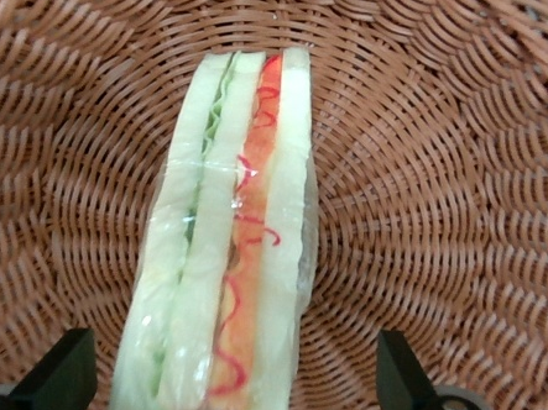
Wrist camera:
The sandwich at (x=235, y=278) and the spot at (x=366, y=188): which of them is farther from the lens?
The spot at (x=366, y=188).
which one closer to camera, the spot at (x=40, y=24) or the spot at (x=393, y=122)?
The spot at (x=40, y=24).
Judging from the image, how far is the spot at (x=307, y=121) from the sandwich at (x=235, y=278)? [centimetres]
6.7 cm.
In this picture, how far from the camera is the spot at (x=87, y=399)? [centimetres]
14.6 cm.
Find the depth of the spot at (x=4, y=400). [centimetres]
11.1 cm.
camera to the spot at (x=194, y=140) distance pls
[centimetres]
17.3 cm.
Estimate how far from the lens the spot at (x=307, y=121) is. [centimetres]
17.8 cm.
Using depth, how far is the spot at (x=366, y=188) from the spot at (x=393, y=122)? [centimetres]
3.3 cm.
